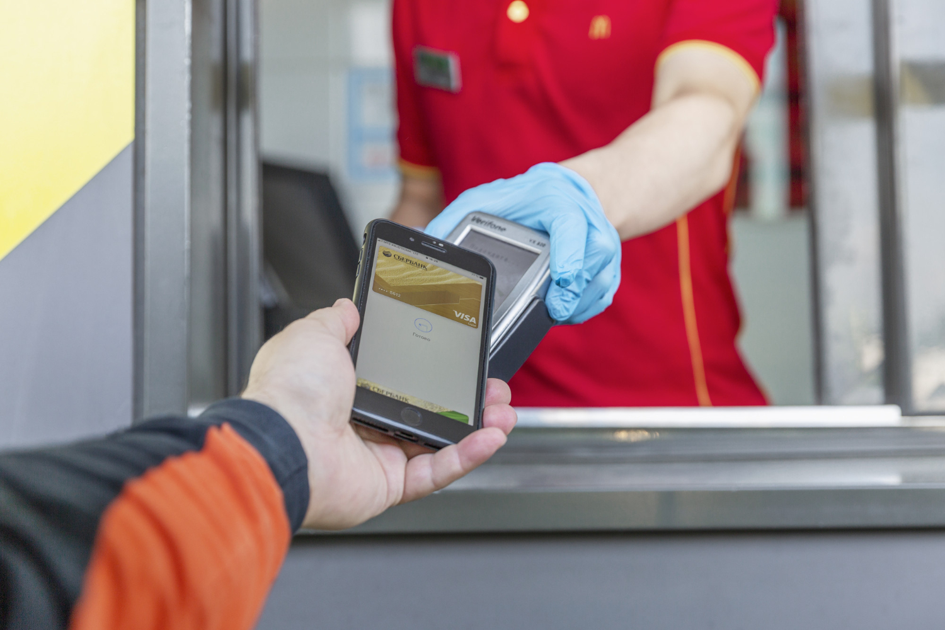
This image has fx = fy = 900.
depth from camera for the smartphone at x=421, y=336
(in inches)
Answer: 18.1 in
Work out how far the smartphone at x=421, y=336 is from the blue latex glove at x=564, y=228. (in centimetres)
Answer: 10.6 cm
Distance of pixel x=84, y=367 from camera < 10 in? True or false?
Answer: False
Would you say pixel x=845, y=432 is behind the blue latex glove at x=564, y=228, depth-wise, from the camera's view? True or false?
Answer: True
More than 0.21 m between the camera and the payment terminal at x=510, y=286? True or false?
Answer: True
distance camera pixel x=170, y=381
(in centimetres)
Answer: 56.6 cm
